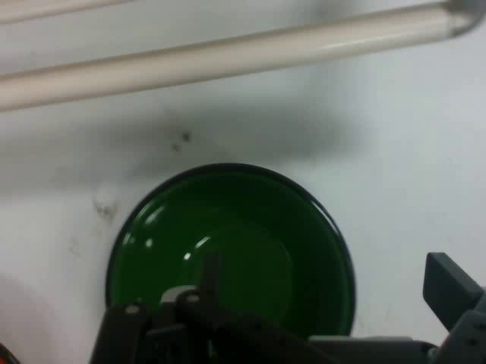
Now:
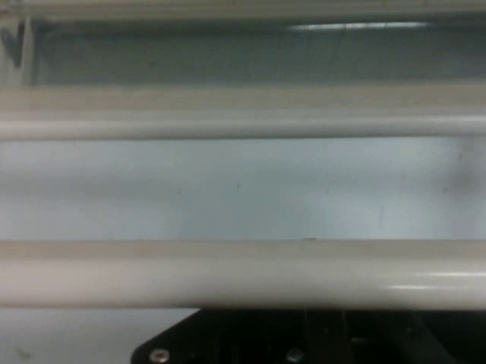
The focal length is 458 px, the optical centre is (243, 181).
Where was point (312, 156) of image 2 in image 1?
out of view
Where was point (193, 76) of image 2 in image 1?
out of view
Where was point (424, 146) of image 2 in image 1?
out of view
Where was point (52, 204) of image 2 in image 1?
out of view
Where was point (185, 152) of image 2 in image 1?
out of view
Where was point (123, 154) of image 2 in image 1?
out of view
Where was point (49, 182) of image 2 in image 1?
out of view
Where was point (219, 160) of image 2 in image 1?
out of view
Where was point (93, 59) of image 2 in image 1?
out of view
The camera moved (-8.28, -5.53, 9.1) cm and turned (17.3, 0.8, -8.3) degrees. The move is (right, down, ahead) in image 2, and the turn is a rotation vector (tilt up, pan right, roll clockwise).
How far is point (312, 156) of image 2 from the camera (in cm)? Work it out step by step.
In image 1: out of view, so can't triangulate
Estimated depth: about 33.8 cm
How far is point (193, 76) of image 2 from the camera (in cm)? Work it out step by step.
In image 1: out of view, so can't triangulate
Estimated depth: about 36.0 cm
